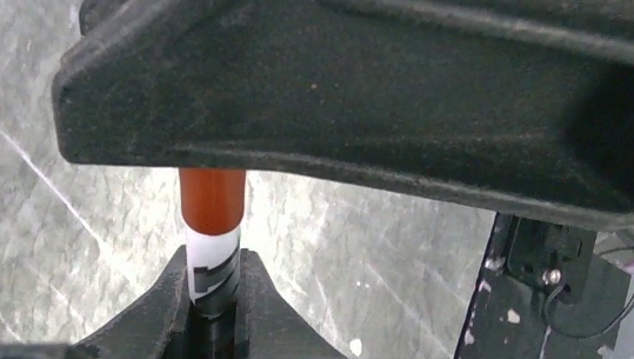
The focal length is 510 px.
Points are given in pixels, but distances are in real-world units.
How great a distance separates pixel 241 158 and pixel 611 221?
0.167 ft

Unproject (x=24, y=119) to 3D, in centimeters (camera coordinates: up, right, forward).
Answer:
(4.1, -19.6, 31.7)

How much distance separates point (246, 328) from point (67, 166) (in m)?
0.282

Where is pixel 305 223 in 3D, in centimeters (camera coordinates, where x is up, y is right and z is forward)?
(-3.1, -1.0, 36.7)

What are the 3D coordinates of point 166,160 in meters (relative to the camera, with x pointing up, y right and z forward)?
(0.002, -0.020, 0.064)

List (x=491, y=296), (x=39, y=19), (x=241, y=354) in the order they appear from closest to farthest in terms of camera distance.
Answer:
(x=241, y=354), (x=39, y=19), (x=491, y=296)

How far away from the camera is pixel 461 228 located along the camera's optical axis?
0.409 meters

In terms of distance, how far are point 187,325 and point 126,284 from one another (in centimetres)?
25.3

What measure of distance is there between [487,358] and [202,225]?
35.4cm

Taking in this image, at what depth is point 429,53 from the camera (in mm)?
64

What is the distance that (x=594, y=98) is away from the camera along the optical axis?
2.93 inches

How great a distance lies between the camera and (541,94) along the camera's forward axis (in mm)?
72

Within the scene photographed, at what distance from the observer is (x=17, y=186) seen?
1.002ft

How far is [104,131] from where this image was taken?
5.9cm

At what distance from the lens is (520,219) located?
416mm

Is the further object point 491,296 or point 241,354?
point 491,296

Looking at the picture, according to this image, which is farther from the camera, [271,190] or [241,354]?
[271,190]

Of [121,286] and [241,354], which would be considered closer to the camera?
[241,354]

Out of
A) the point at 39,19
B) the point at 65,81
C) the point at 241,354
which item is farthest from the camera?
the point at 39,19

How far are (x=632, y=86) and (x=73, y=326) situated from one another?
0.313 metres

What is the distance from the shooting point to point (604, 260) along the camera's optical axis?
441mm

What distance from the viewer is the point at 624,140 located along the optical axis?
0.075m
